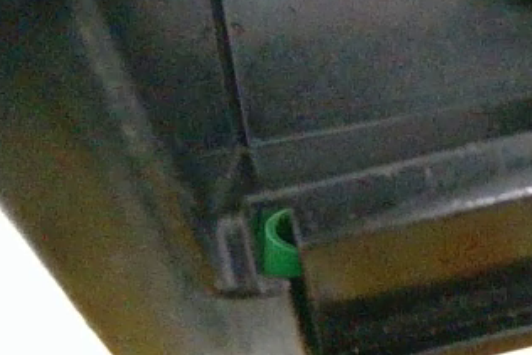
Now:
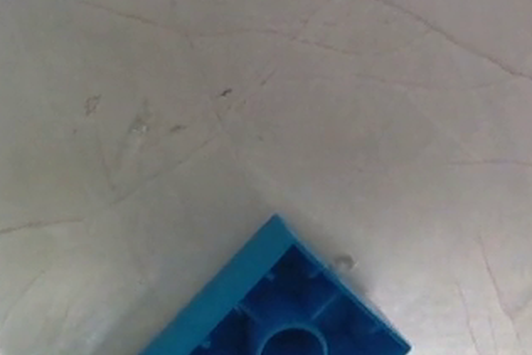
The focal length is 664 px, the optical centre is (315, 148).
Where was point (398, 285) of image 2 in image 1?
out of view
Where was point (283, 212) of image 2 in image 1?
out of view
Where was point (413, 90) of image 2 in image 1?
out of view
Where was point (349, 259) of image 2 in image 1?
out of view
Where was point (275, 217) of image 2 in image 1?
out of view
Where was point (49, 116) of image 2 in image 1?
out of view
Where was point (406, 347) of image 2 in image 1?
out of view
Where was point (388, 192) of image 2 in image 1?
out of view
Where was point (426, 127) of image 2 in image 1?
out of view
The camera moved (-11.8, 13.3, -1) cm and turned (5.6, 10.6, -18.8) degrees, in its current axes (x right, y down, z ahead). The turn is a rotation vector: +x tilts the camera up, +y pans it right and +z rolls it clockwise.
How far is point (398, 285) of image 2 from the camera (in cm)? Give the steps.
Same point in image 1: out of view, so can't triangulate
Depth by eye ≈ 14.4 cm
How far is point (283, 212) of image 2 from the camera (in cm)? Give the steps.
Same point in image 1: out of view, so can't triangulate
Depth by eye ≈ 13.6 cm
